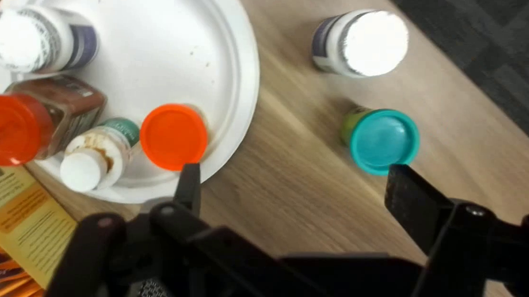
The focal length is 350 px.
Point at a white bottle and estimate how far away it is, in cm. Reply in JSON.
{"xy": [42, 39], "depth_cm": 21.9}
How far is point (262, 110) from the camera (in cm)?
31.4
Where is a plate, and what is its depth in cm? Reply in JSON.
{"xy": [177, 57], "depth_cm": 30.2}
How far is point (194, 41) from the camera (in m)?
0.298
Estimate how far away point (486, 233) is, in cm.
9.9
